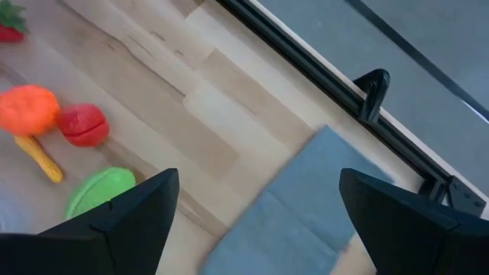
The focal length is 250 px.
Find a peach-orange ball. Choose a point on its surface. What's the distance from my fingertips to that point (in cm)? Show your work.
Where the fingertips would meet: pixel (268, 179), depth ≈ 10.9 cm
Peach-orange ball: pixel (29, 106), depth ≈ 23.5 cm
Forward = object depth - fingertip depth = 23.5 - 10.9 = 12.6 cm
Right of the fingertips ≈ -21.5 cm
Down from the fingertips ≈ -4.7 cm
Distance = √(forward² + right² + down²) = √(12.6² + (-21.5)² + (-4.7)²) = 25.4 cm
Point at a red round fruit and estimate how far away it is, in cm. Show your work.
Location: (82, 121)
Opposite edges: (73, 105), (93, 146)
Span in the image = √((93 - 73)² + (146 - 105)²) = 46 px
Actual span ≈ 4.5 cm
Distance = focal length × actual span / span in the image = 250 × 4.5 / 46 = 24.5 cm
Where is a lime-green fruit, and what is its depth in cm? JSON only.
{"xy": [108, 183], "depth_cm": 23.4}
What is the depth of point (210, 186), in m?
0.293
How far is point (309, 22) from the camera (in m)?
1.345
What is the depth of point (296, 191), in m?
0.303
